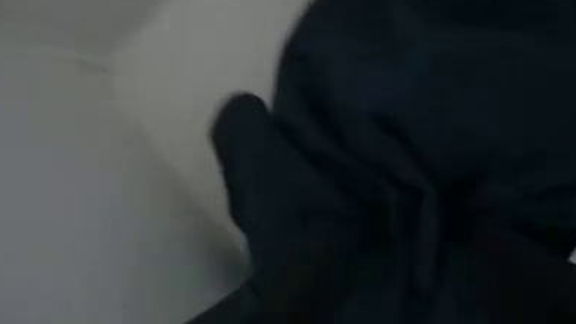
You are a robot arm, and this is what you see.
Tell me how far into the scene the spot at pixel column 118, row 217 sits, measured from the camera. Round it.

About 22 cm from the camera.

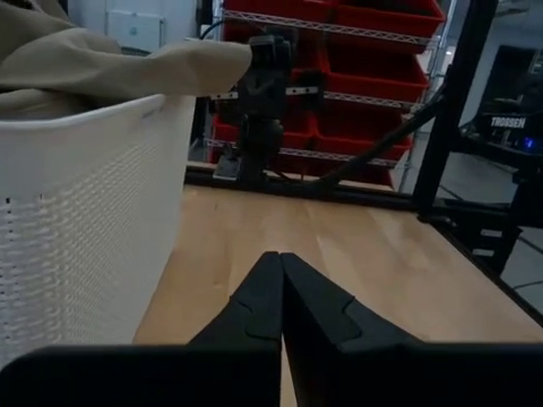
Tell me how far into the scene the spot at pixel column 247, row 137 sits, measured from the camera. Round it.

About 72 cm from the camera.

